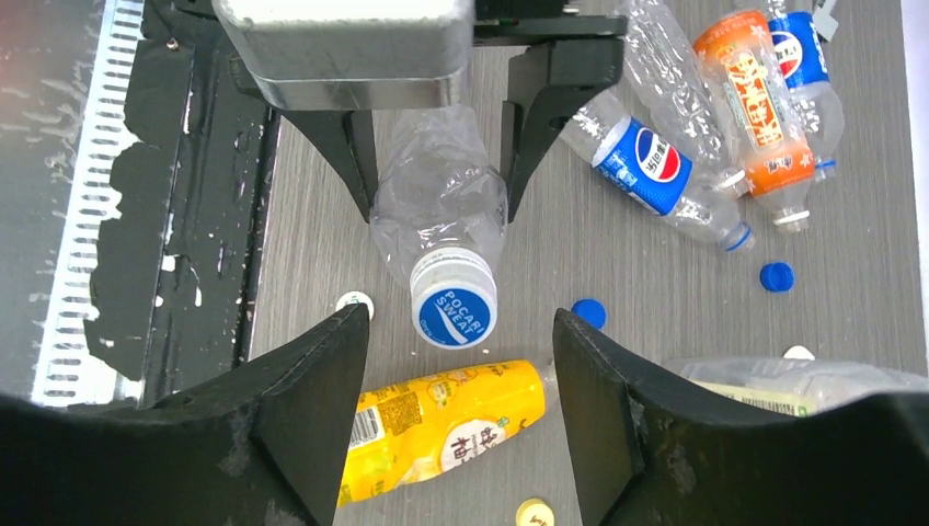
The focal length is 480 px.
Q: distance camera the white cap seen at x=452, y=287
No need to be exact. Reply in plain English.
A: 6 inches from the camera.
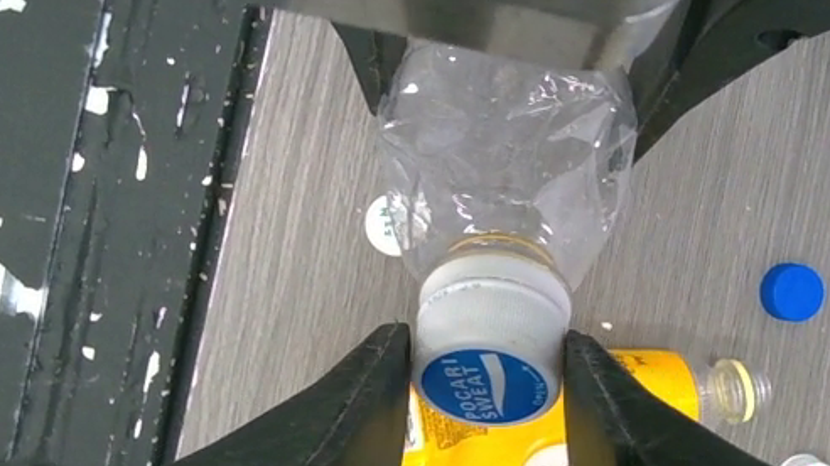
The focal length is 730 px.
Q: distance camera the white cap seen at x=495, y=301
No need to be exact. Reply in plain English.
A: 5 inches from the camera.
